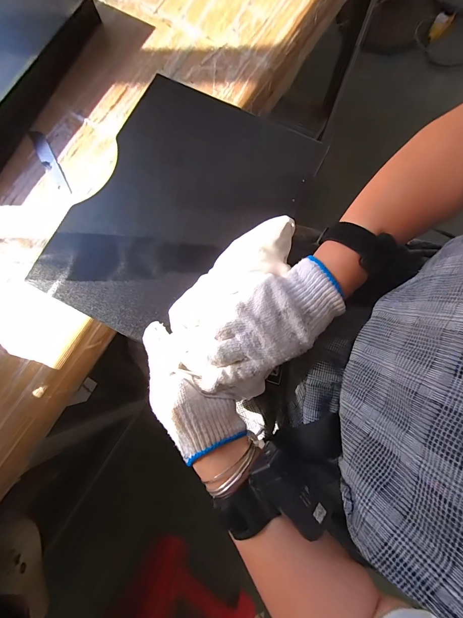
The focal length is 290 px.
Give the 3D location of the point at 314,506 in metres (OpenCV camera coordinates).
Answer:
(0.063, 0.151, 0.220)

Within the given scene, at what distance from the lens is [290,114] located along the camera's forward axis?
1.10 meters

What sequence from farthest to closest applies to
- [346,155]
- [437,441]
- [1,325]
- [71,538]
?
[346,155] > [71,538] > [1,325] > [437,441]

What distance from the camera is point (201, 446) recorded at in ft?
0.81

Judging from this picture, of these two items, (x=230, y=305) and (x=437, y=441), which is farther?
(x=230, y=305)

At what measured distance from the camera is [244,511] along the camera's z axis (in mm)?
235

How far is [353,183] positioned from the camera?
1.26m

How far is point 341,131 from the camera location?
110.0 cm

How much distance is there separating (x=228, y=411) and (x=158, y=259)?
17.5cm

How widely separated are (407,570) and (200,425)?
0.16 metres

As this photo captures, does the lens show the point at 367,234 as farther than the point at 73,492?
No

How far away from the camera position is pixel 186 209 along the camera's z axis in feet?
1.07

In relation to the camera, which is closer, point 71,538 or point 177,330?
point 177,330

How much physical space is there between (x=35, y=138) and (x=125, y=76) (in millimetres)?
143

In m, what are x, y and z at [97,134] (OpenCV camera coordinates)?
(-0.170, -0.220, 0.364)

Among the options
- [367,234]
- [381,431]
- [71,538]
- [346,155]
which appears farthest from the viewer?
[346,155]

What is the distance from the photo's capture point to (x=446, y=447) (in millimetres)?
145

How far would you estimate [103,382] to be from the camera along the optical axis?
874 millimetres

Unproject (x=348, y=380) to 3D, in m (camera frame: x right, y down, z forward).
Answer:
(0.092, 0.056, 0.227)

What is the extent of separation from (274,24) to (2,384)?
559 mm

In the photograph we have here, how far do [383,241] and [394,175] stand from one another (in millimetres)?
65

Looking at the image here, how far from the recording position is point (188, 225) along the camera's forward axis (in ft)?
1.06

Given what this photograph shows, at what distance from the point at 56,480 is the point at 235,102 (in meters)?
1.23
